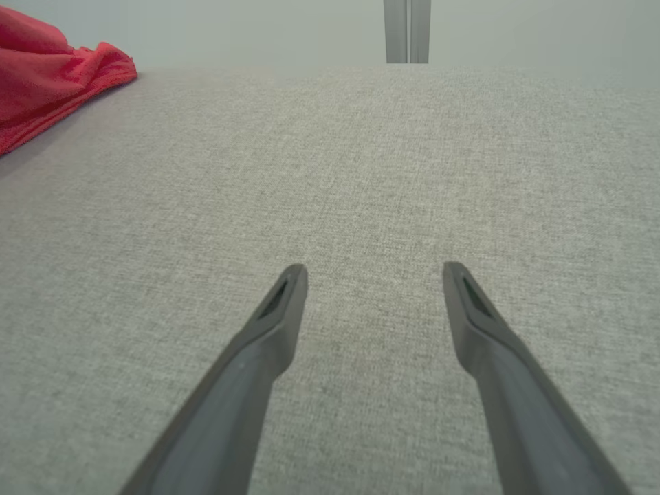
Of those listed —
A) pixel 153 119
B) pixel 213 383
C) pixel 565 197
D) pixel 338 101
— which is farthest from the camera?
pixel 153 119

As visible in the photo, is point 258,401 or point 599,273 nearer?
point 258,401

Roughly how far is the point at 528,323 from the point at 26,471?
17.5 centimetres

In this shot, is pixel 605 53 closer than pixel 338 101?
No

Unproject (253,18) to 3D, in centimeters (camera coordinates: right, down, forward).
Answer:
(-14.0, -41.9, 62.5)

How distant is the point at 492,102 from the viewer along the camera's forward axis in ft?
0.707

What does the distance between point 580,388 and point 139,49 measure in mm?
940

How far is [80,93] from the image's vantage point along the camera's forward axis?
1.062 ft

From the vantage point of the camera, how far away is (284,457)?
0.101 metres

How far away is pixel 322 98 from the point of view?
0.249 metres

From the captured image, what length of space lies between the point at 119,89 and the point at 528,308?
1.293 feet

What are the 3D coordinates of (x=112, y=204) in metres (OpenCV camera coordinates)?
(-0.119, -0.024, 0.196)

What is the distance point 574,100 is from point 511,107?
0.044 m

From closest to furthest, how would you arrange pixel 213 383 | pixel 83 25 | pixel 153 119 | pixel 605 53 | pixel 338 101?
pixel 213 383, pixel 338 101, pixel 153 119, pixel 605 53, pixel 83 25

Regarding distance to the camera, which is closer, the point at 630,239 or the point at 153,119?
the point at 630,239

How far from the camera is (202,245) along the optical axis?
161mm

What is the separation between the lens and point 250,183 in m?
0.187

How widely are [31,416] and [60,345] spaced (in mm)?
26

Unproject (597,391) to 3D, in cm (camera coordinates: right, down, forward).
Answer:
(8.1, 4.4, 9.5)

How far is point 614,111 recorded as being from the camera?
0.193 m

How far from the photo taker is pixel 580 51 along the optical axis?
1.587ft

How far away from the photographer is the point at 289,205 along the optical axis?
16.9 centimetres

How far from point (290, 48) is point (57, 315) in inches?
25.03
